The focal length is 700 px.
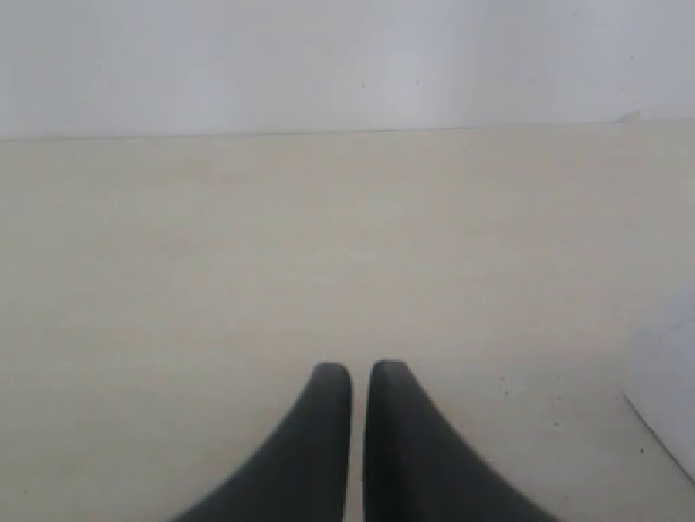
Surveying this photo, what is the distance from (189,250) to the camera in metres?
0.40

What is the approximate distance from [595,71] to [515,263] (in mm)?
224

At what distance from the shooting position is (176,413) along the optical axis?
0.941 feet

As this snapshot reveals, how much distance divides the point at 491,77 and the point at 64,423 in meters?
0.38

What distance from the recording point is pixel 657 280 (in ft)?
1.16

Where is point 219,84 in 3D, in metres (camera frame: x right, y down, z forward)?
(-0.092, -0.127, 0.505)

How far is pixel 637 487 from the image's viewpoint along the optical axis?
0.25 m

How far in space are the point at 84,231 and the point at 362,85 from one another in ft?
0.72

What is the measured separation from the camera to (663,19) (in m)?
0.50

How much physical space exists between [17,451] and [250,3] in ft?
1.07

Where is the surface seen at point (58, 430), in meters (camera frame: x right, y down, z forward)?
(-0.114, 0.067, 0.282)

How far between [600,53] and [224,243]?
1.026 ft

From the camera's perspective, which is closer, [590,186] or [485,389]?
[485,389]

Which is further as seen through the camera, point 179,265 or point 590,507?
point 179,265

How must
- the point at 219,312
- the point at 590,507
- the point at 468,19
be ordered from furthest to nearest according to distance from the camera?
the point at 468,19, the point at 219,312, the point at 590,507

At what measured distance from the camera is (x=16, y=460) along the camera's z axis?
270mm

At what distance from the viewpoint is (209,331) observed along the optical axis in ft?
1.09

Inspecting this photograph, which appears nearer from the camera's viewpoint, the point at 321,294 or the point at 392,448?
the point at 392,448

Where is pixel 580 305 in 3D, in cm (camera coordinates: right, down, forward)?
(11.3, 2.2, 33.6)

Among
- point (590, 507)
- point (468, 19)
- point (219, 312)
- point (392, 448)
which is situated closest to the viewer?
point (392, 448)

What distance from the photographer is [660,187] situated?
0.44 m

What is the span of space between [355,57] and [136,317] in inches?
10.12

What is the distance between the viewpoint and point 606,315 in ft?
1.08
